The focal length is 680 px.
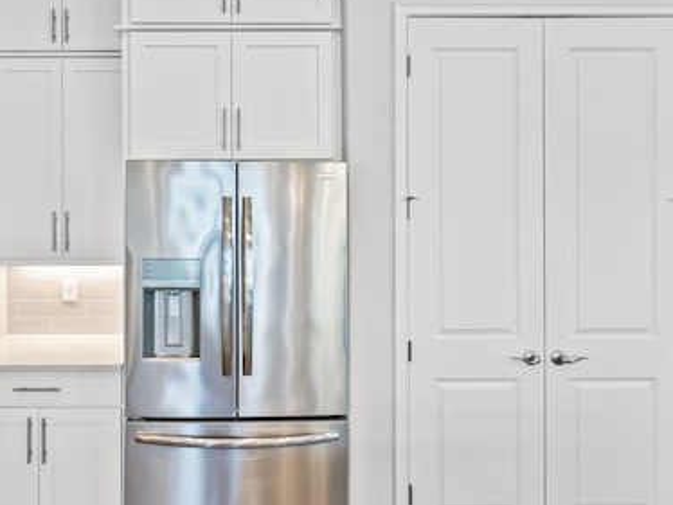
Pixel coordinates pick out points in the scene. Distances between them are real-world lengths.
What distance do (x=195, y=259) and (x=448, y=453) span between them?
1.35 meters

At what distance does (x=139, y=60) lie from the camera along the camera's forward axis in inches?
112

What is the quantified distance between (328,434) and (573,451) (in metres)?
1.09

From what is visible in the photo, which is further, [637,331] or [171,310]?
[637,331]

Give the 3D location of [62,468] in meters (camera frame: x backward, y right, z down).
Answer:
(-2.79, -1.18, 0.93)

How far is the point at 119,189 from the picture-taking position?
10.2ft

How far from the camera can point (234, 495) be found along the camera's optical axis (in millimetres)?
2565

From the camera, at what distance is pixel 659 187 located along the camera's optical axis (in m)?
3.04

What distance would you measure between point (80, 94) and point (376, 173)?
4.76 feet

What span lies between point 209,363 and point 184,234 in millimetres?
510

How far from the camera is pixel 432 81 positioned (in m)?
2.91

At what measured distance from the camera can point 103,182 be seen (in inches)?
122

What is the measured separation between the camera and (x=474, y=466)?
295 cm

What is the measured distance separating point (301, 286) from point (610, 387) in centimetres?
141

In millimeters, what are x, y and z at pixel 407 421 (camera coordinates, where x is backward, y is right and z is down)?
(-2909, 287, 709)

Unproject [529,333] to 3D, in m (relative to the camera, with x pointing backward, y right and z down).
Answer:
(-2.98, 0.79, 0.34)

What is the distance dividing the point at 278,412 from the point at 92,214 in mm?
1312

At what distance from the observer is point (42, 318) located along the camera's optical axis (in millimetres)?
3409

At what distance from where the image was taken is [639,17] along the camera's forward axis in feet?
9.95

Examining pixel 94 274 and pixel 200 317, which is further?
pixel 94 274

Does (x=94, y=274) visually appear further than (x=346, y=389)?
Yes
